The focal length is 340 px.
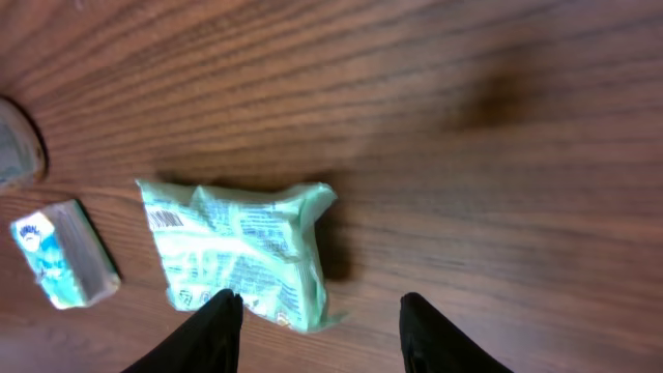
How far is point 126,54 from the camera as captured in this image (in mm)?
176

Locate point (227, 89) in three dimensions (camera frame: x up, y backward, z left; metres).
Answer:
(0.046, -0.160, 0.048)

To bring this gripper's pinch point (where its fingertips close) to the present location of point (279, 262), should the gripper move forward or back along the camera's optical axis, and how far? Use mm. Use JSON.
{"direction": "forward", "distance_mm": 52}

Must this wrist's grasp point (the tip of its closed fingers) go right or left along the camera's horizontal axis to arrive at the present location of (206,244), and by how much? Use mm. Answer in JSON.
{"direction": "left", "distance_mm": 60}

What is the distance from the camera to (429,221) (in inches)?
5.71

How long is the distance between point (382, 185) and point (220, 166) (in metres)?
0.088

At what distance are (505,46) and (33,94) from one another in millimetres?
275

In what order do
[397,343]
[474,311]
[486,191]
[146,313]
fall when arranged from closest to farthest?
[486,191]
[474,311]
[397,343]
[146,313]

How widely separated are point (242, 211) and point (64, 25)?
154 mm

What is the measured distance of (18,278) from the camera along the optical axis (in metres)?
0.334

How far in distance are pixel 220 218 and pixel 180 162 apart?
55 mm

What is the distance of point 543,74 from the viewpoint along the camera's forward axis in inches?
4.37

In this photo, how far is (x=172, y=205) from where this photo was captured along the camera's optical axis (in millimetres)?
165

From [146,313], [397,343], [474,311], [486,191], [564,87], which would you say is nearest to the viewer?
[564,87]

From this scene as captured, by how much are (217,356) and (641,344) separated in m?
0.159

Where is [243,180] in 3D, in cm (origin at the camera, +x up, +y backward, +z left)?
(0.2, -17.6, 4.4)

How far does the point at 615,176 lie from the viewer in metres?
0.113

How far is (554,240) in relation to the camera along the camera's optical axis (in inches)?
5.05

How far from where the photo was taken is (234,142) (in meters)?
0.170

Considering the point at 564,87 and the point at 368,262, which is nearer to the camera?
the point at 564,87

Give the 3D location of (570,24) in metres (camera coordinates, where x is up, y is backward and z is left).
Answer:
(0.050, -0.104, -0.075)

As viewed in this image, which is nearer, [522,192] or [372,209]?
[522,192]

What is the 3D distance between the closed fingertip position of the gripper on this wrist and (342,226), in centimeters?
7.0

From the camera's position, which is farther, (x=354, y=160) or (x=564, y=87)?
(x=354, y=160)

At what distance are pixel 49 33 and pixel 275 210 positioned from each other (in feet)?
0.588

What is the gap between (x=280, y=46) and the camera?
0.143 meters

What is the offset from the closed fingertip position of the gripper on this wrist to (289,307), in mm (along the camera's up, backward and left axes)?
(-20, -56, 17)
